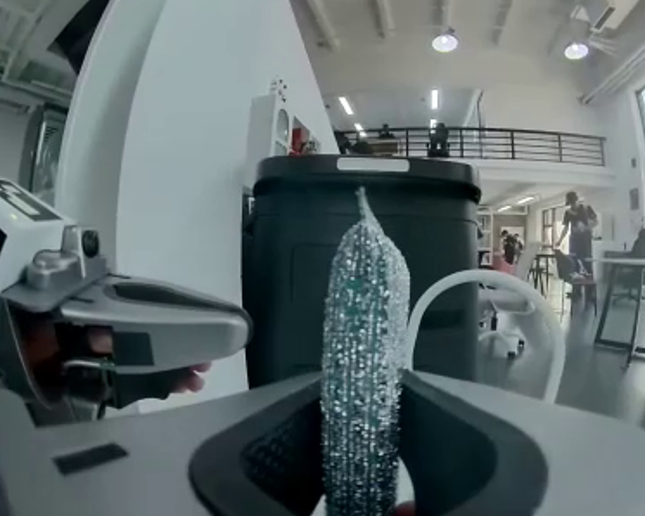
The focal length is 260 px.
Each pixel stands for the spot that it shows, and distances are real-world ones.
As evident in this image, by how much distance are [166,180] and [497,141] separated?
728.4cm

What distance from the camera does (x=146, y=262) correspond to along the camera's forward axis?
31.8 cm

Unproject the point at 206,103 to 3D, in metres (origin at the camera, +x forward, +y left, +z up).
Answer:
(0.378, 0.198, 0.247)

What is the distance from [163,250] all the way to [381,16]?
6.547 m

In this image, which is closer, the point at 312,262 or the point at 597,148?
the point at 312,262

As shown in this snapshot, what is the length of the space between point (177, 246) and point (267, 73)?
2043 millimetres

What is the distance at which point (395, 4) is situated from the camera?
380.0cm

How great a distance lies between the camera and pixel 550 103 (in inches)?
168.13

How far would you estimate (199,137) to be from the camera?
14.93 inches

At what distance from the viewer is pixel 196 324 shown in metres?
0.121

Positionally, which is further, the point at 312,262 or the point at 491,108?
the point at 491,108

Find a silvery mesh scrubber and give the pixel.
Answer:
[367,310]

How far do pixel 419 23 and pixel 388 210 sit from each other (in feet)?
20.962

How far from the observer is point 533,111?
4541 millimetres

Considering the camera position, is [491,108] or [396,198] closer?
[396,198]

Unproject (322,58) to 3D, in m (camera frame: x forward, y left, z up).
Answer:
(5.367, 0.181, 4.853)

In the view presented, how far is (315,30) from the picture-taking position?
4749 millimetres

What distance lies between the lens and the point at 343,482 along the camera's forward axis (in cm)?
7.6
